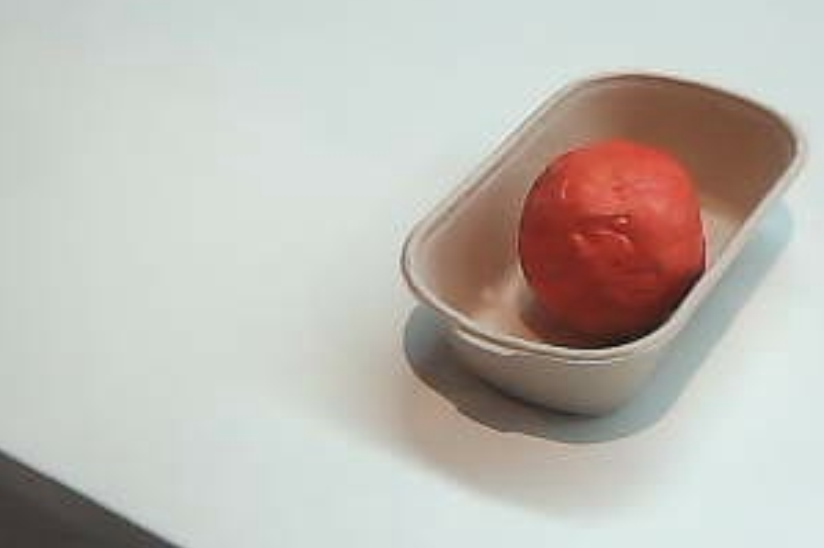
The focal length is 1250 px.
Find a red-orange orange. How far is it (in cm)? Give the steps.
Position in the image: (607, 240)
Endpoints: (520, 260), (704, 225)
Size in pixels = sqrt((704 - 520)^2 + (260 - 225)^2) = 187 px
True size: about 7.0 cm
Depth = focal length * true size / size in pixels = 1250 * 7.0 / 187 = 46.8 cm
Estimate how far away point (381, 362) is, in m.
0.497
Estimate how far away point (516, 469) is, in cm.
45.1
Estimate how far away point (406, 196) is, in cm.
58.2
